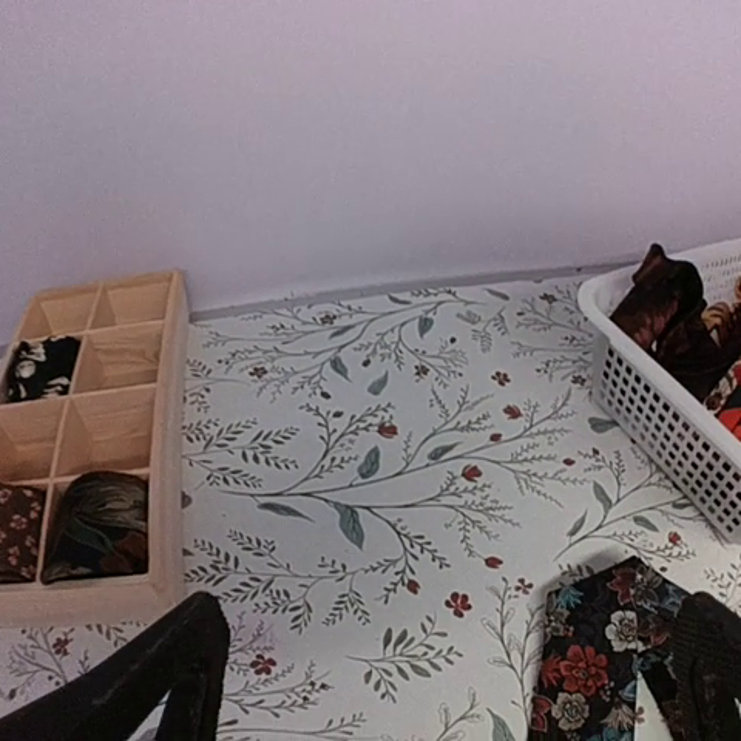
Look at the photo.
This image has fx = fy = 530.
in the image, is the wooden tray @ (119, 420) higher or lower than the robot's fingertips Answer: In the image, the wooden tray @ (119, 420) appears higher than the robot's fingertips.
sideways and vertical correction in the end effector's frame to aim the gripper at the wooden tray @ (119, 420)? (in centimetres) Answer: You'd move 25.0 centimetres to the left and 9.9 centimetres down.
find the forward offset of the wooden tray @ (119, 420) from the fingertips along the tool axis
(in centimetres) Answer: Approx. 22.8 centimetres.
